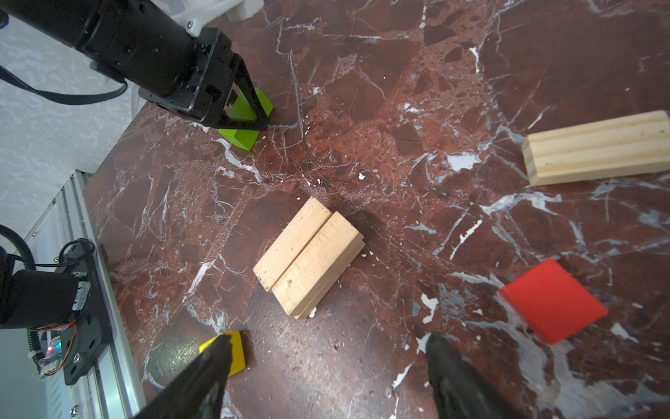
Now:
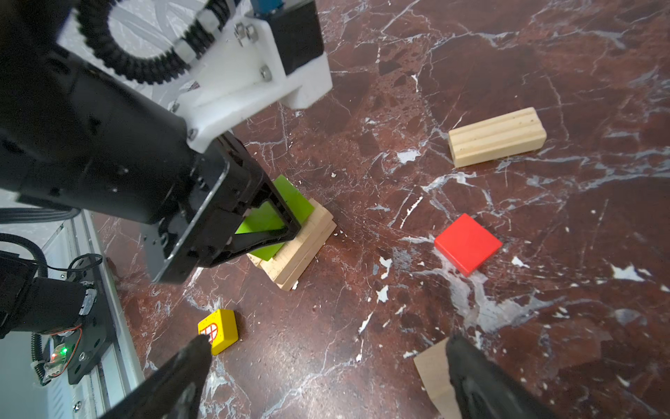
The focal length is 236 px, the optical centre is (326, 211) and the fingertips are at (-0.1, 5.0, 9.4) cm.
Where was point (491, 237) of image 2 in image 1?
[585, 294]
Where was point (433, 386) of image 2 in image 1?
out of view
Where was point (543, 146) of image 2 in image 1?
[667, 169]
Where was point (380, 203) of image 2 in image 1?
[424, 222]
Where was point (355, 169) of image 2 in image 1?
[389, 171]
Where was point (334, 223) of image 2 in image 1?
[363, 242]
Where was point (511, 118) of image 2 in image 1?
[628, 125]
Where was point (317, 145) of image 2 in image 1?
[340, 134]
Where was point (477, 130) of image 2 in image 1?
[572, 139]
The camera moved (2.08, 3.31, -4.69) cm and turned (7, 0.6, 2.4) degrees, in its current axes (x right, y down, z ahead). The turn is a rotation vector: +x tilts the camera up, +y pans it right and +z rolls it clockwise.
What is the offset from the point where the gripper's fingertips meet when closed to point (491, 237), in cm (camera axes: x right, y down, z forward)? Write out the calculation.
In image 1: (585, 294)
Lens distortion: small
Corrected for the turn = (585, 294) rotated by (-7, -0.6, -2.4) degrees = (596, 315)
Disparity in x = 596 - 491 = 105 px
Pixels from centre = 596 - 326 = 270 px
Depth = (focal length * move right - pixels from centre * move ahead) / disparity = (236 * 2.08 - 270 * (-4.69)) / 105 = (490.88 - (-1266.3)) / 105 = 1757.18 / 105 = 16.7 cm
Right of the camera = (x - centre x) * depth / focal length = (491 - 326) * 16.7 / 236 = 11.7 cm
Down from the camera = (y - centre y) * depth / focal length = (237 - 211) * 16.7 / 236 = 1.8 cm
Offset = (right, down, depth) - fingertips = (11.7, 1.8, 16.7) - (-0.1, 5.0, 9.4) = (11.8, -3.2, 7.3) cm
Would the fingertips close on that exact spot? no
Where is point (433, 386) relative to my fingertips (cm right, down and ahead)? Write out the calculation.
In image 1: out of view, so can't triangulate
Depth by eye ≈ 14.0 cm
Right of the camera ≈ 6.4 cm
Down from the camera ≈ 9.7 cm
Offset = (right, down, depth) - fingertips = (6.4, 9.7, 14.0) - (-0.1, 5.0, 9.4) = (6.5, 4.7, 4.6) cm
Would the fingertips close on that exact spot? no
